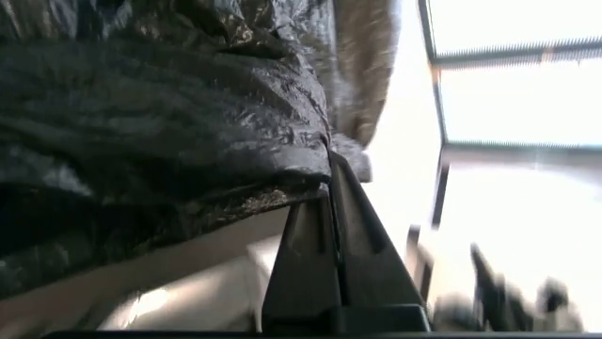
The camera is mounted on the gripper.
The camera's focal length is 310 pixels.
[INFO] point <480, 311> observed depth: 55 centimetres.
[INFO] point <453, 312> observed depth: 57 centimetres.
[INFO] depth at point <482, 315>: 54 centimetres.
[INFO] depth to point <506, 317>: 52 centimetres.
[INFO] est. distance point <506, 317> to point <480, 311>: 4 centimetres.
